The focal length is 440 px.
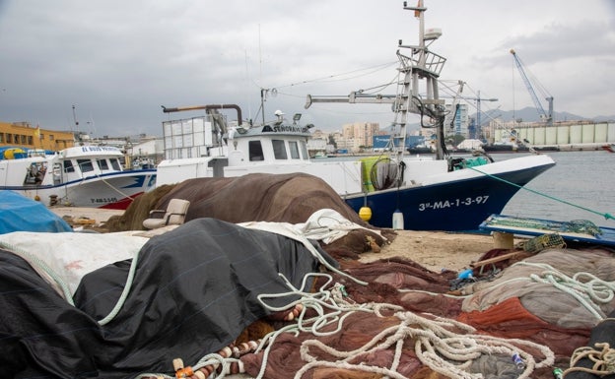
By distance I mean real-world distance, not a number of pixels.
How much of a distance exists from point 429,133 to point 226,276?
14207mm

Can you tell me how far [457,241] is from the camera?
23.5 feet

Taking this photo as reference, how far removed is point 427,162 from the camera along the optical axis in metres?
11.1

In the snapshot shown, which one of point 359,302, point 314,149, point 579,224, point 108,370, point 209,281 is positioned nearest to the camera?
point 108,370

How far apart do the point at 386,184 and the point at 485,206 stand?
230cm

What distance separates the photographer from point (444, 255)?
6355 mm

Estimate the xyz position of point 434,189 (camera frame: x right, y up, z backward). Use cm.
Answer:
(284, 0, -996)

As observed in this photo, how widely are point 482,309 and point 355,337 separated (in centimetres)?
110

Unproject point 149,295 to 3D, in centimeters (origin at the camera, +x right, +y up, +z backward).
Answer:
(-99, -67, -279)

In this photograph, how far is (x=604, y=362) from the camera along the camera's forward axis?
2178mm

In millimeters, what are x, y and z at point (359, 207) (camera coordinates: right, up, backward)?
(1263, -433, -10859)

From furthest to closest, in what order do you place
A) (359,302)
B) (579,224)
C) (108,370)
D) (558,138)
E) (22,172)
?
(558,138) > (22,172) > (579,224) > (359,302) > (108,370)

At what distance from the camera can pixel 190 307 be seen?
2.83m

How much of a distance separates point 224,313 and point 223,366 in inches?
15.8

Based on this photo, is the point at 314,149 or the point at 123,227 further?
the point at 314,149

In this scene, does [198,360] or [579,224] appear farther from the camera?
[579,224]

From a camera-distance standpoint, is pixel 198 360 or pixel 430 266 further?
pixel 430 266

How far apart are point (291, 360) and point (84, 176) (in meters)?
18.2

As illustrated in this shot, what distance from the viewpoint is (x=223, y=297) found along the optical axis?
10.1 feet

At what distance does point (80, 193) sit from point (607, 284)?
61.6 feet

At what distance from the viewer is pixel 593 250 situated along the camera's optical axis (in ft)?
14.7

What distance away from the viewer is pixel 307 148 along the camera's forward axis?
1294 cm

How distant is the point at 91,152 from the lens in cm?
1848
